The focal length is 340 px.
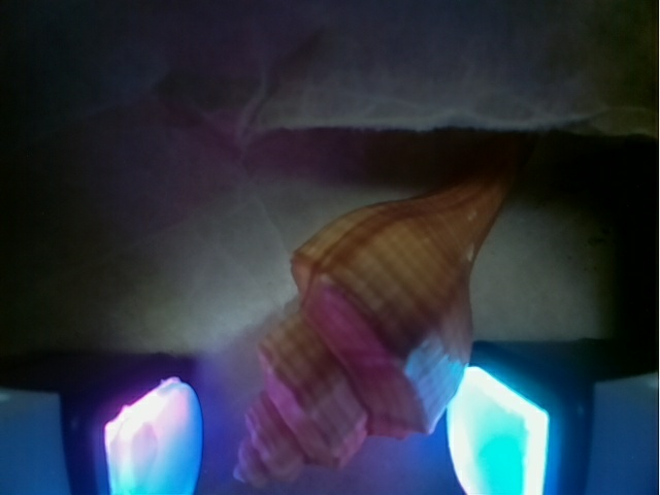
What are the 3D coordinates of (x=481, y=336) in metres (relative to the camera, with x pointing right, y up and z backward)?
(0.036, -0.018, -0.071)

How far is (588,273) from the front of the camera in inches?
2.82

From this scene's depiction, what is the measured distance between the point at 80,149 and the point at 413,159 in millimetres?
76

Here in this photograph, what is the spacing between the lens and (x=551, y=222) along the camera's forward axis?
74 millimetres

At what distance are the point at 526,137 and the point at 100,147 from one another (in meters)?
0.098

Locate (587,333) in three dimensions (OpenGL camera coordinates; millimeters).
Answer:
(60, -18, -70)

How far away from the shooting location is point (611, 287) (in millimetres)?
71

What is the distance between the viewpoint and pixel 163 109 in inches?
3.01

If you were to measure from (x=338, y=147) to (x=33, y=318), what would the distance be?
0.078 metres

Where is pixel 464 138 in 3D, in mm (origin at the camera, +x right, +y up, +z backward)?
(34, 26, -75)

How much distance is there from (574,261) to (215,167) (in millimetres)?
83

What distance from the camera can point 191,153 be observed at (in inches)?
2.97

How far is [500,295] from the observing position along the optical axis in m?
0.071

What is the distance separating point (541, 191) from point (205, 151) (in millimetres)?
76

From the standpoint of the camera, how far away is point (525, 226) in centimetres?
7.4

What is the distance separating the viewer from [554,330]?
0.231 feet

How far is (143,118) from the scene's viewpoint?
3.01 inches
